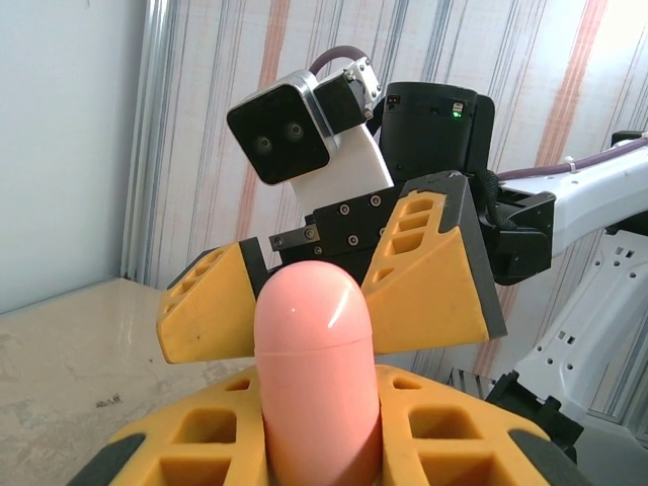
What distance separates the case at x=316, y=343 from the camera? I'd estimate 0.063 metres.
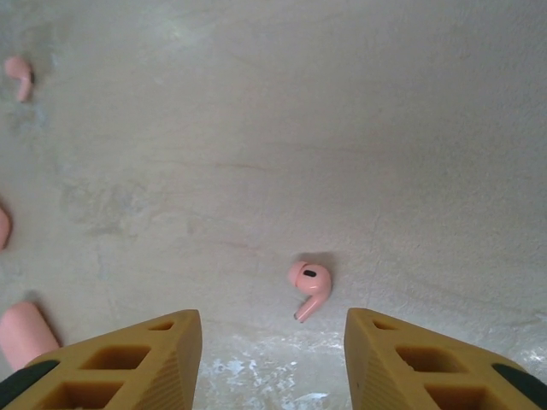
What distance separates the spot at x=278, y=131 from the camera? I'd estimate 0.174 metres.
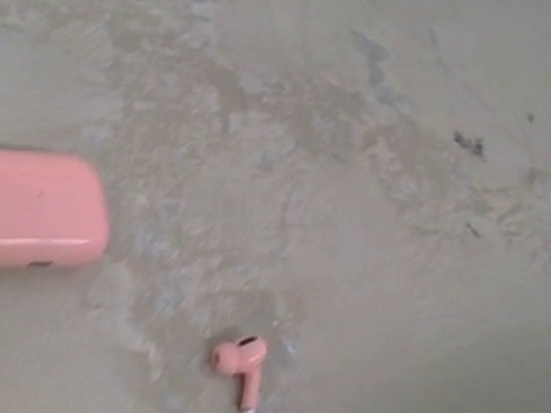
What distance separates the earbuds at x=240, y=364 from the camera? I'd estimate 0.283 metres.
